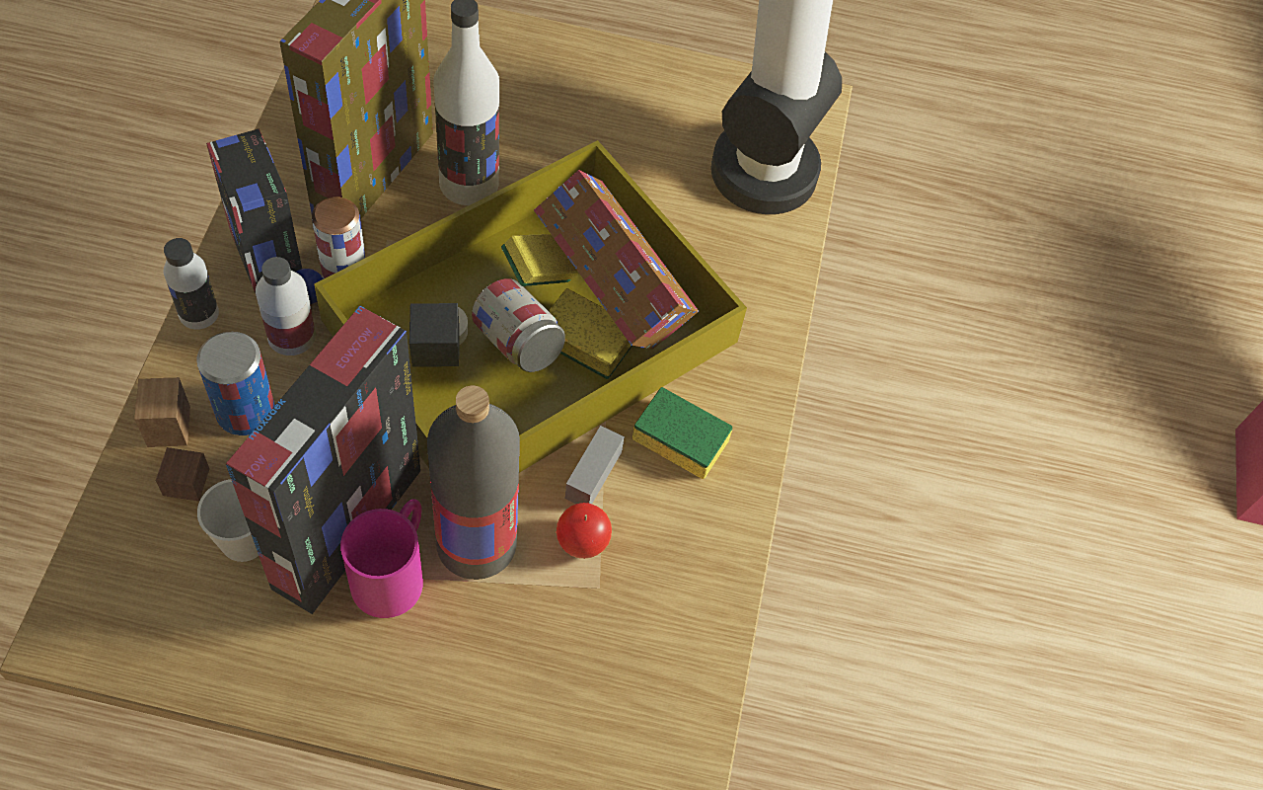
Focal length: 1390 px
[request] Please tell me whether the bottle at pixel column 467, row 113 or the spot at pixel column 1194, row 556 is farther from the camera.
[reply] the spot at pixel column 1194, row 556
[request] distance camera the jar at pixel column 518, row 325
Answer in m.
[reply] 1.56 meters
[request] Which is nearer in depth, the spot at pixel column 558, row 637 or the spot at pixel column 483, row 0?
[reply] the spot at pixel column 558, row 637
